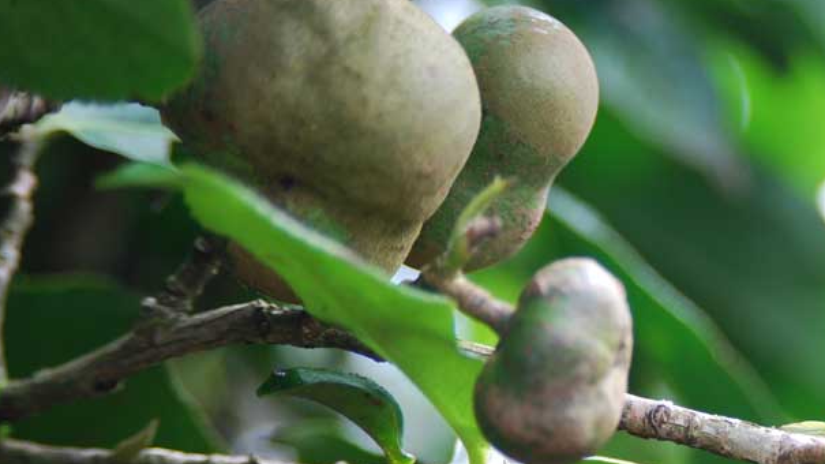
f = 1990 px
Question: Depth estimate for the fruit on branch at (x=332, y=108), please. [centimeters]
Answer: 17.4 centimeters.

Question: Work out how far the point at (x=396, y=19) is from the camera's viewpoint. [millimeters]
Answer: 177 millimeters.

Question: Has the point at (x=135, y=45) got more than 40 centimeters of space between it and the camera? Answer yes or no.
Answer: No.

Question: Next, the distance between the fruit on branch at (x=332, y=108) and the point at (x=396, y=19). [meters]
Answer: 0.010 meters.

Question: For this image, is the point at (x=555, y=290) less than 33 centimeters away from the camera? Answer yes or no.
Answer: Yes.

